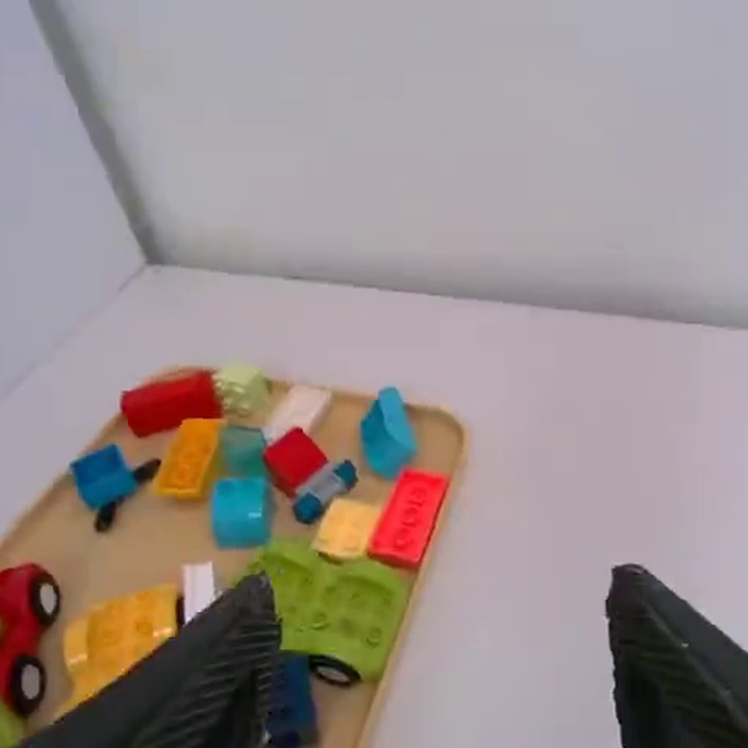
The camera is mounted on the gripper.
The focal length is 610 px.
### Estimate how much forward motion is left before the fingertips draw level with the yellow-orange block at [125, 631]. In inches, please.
6.2 in

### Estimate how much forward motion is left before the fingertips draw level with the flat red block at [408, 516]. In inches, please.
9.2 in

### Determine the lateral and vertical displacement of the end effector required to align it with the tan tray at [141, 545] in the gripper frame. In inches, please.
7.5 in to the left and 7.5 in down

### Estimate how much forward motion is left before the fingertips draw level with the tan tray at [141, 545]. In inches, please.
9.1 in

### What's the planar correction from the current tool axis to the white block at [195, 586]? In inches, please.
5.1 in to the left and 6.5 in down

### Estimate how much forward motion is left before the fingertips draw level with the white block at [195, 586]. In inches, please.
6.6 in

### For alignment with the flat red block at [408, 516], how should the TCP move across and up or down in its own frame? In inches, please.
0.8 in to the left and 6.7 in down

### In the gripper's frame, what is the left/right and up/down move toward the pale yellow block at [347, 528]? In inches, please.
2.2 in to the left and 6.6 in down

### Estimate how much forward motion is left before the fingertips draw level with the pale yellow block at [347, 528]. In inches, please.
8.6 in

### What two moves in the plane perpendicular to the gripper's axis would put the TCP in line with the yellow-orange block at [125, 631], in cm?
16.6 cm to the left and 18.5 cm down

